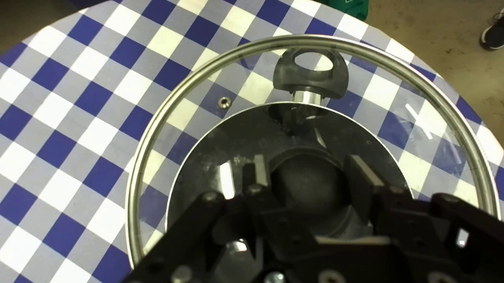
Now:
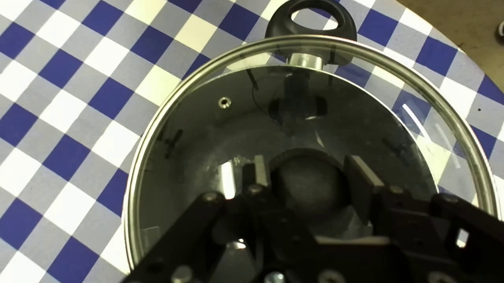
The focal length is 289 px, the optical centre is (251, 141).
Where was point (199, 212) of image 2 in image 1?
on the gripper
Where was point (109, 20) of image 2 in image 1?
[133, 54]
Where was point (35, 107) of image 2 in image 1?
[72, 133]
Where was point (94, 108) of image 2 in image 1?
[124, 133]
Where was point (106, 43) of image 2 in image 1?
[131, 75]
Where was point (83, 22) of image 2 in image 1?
[110, 56]
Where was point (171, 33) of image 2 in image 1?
[187, 65]
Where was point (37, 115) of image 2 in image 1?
[75, 140]
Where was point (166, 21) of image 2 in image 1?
[183, 54]
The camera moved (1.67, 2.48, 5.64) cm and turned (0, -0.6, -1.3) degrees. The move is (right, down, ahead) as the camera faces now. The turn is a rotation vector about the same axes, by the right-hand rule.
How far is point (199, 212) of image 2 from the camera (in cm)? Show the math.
Match in image 1: it moves with the camera, so can't triangulate
Depth ≈ 10.8 cm
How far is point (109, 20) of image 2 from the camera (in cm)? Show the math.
Match in image 1: (133, 54)
Lens distortion: small
Corrected for the turn = (133, 54) rotated by (0, 0.6, 1.3) degrees = (139, 52)
Parallax in y = 52 − 20 = 32 px
Pixels from centre = 52 − 141 = -89 px
Depth = (focal length × move down − pixels from centre × move ahead) / parallax = (289 × 2.48 − (-89) × 5.64) / 32 = (716.72 − (-501.96)) / 32 = 1218.68 / 32 = 38.1 cm
